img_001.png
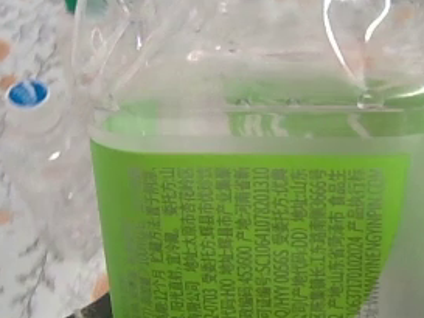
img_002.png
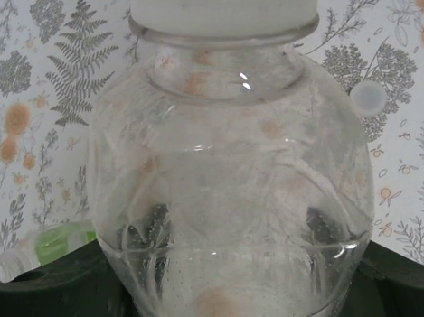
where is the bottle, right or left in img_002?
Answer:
Left
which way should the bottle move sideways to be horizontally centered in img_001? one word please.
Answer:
Left
